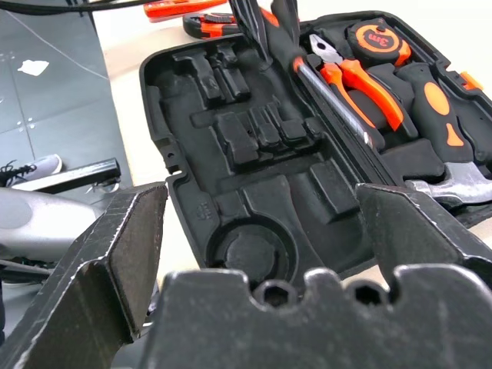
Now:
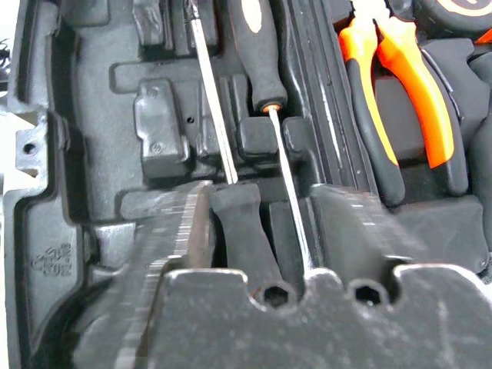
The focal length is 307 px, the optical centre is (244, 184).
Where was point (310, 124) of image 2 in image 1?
[319, 118]
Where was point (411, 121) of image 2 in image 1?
[374, 108]
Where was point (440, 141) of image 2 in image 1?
[394, 113]
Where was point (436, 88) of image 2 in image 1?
[382, 89]
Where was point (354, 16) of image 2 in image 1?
[323, 63]
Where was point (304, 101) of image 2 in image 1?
[312, 108]
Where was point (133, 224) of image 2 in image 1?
[235, 191]
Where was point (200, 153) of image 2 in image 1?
[264, 144]
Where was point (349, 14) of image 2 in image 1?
[320, 62]
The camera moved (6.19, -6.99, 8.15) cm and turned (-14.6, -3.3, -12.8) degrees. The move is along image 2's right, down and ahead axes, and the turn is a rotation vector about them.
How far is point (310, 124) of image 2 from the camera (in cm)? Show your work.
Match in image 1: (319, 118)
Lens distortion: small
Corrected for the turn = (319, 118) rotated by (14.6, 3.3, 12.8) degrees = (369, 51)
Parallax in y = 51 - 124 = -73 px
Pixels from centre = 51 - 184 = -133 px
Depth = (focal length * move down - pixels from centre * move ahead) / parallax = (307 * (-6.99) - (-133) * 8.15) / (-73) = (-2145.93 - (-1083.95)) / (-73) = -1061.98 / (-73) = 14.5 cm
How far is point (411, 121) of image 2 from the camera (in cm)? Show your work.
Match in image 1: (374, 108)
Lens distortion: small
Corrected for the turn = (374, 108) rotated by (14.6, 3.3, 12.8) degrees = (433, 53)
Parallax in y = 53 - 121 = -68 px
Pixels from centre = 53 - 184 = -131 px
Depth = (focal length * move down - pixels from centre * move ahead) / parallax = (307 * (-6.99) - (-131) * 8.15) / (-68) = (-2145.93 - (-1067.65)) / (-68) = -1078.28 / (-68) = 15.9 cm
